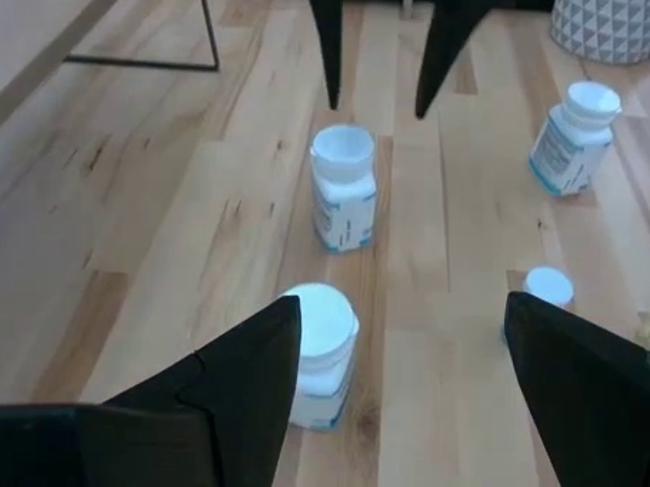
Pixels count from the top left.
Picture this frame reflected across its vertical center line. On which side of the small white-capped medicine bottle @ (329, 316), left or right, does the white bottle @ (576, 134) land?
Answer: Left
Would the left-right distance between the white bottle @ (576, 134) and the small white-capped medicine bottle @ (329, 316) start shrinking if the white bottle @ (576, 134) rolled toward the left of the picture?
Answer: Yes
